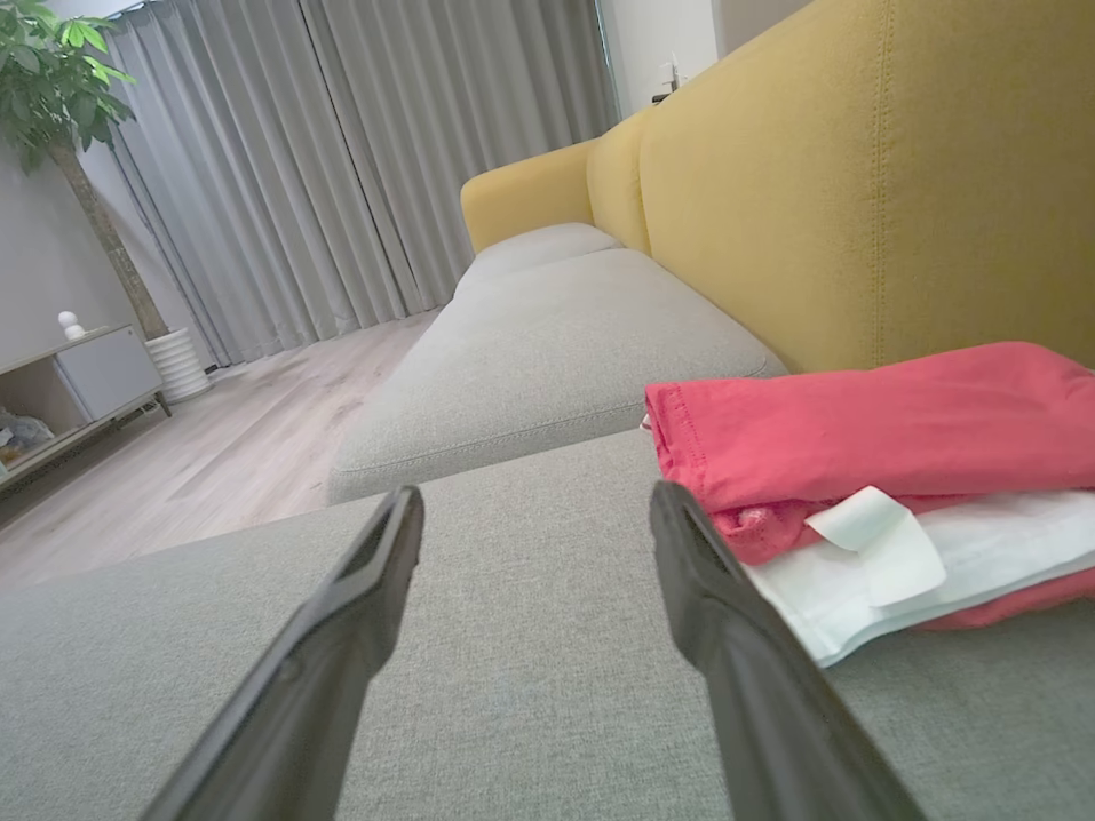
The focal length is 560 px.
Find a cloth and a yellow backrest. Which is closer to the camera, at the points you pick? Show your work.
Cloth: pixel (1018, 539), depth ≈ 19.0 cm
Yellow backrest: pixel (907, 178), depth ≈ 47.4 cm
Comparison: 19.0 < 47.4
Closer: cloth
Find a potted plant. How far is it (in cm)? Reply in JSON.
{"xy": [28, 87], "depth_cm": 240.0}
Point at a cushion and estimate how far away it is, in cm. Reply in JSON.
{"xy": [521, 379], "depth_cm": 67.4}
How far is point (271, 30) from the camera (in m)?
3.053
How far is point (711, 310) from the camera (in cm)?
78.1
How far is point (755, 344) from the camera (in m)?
0.646
